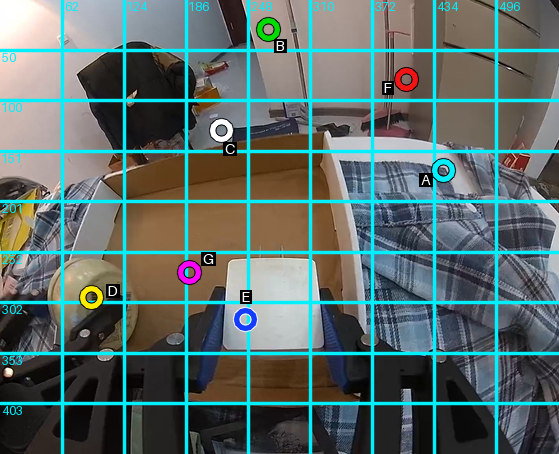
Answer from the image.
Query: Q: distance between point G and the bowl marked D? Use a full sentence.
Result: The direct distance between point G and the bowl marked D works out to 3.2 in.
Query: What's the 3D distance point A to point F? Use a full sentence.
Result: The 3D distance between point A and point F comes to 53.2 in.
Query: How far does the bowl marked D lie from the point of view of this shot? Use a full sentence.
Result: In camera coordinates, the bowl marked D has a depth of 4.6 in.
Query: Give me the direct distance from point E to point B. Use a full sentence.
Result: The actual distance between point E and point B is close to 58.8 in.
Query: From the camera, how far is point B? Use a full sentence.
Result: Point B appears at a camera distance of 40.7 in.
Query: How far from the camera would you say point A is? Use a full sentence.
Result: The z-distance from the camera to point A is 7.8 in.
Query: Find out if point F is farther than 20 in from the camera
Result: Yes.
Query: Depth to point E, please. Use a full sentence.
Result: From where the picture was taken, point E is about 4.0 in away.
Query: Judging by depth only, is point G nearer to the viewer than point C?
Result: Yes.
